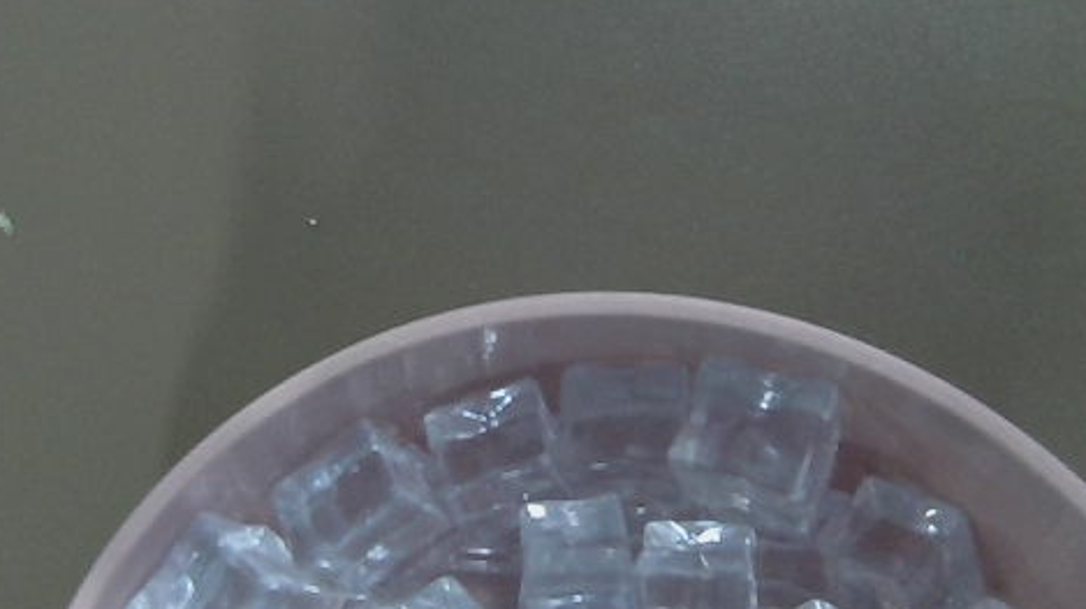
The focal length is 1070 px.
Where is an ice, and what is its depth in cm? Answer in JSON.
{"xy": [751, 455], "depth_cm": 19.0}
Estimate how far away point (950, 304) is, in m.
0.251
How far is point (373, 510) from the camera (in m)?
0.197
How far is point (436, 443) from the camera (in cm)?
19.7
